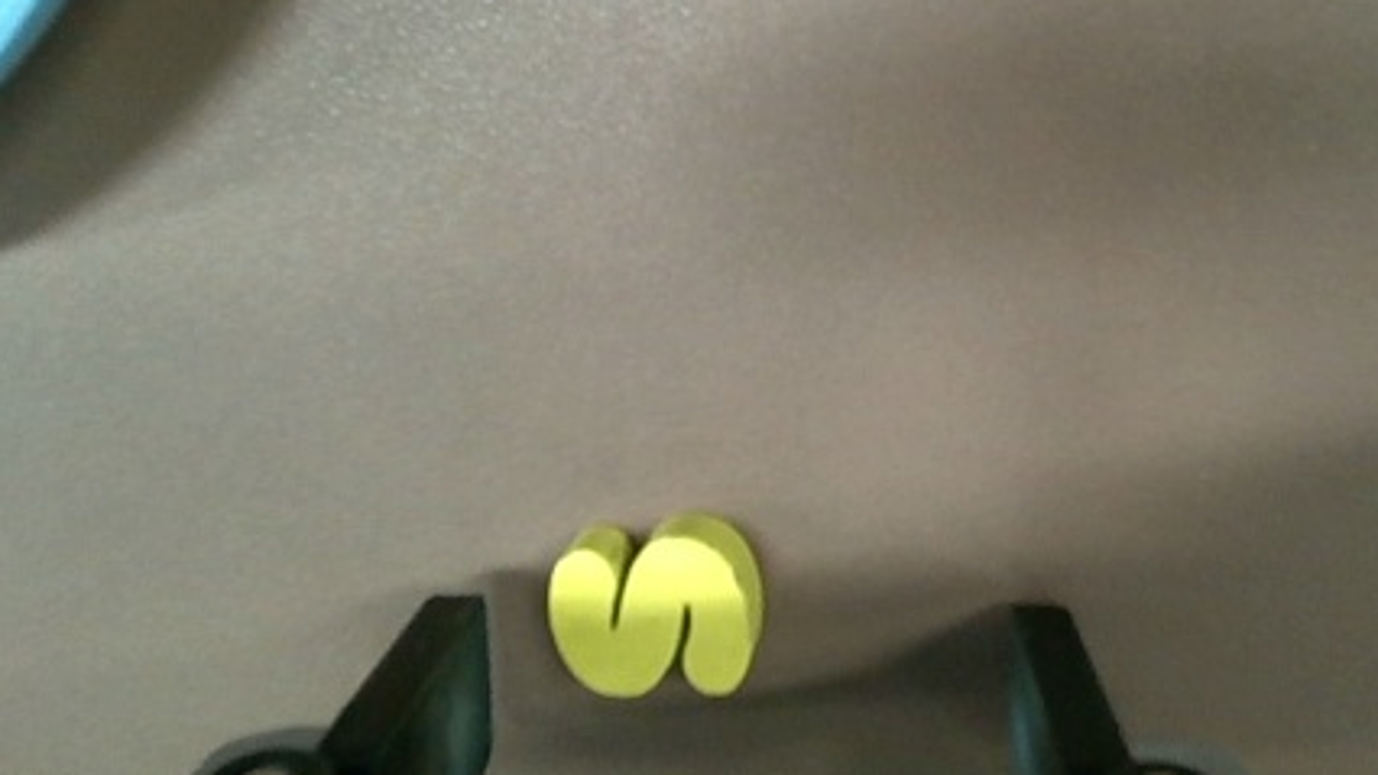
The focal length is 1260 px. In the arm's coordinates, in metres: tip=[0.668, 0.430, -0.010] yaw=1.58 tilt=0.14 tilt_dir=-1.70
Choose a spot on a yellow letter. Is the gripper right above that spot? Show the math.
Yellow letter: pixel (620, 611)
Going straight down, the gripper lands at: (752, 659)
Error right in the image ≈ -0.012 m
Error up in the image ≈ 0.013 m
Image right, in the arm's axes = (cos(yaw), sin(yaw)) = (cos(1.58), sin(1.58)) = (-0.009, 1.000)
Image up, in the arm's axes = (-sin(yaw), cos(yaw)) = (-1.000, -0.009)
Move = error right · image right + error up · image up = -0.012 · (-0.009, 1.000) + 0.013 · (-1.000, -0.009) = (-0.013, -0.012) m
Target = tip + move = (0.668, 0.430) + (-0.013, -0.012) = (0.655, 0.418) m
Distance to move = √((-0.013)² + (-0.012)²) = 0.018 m
Lined up (within 0.02 m)? 0.018 < 0.02, so yes
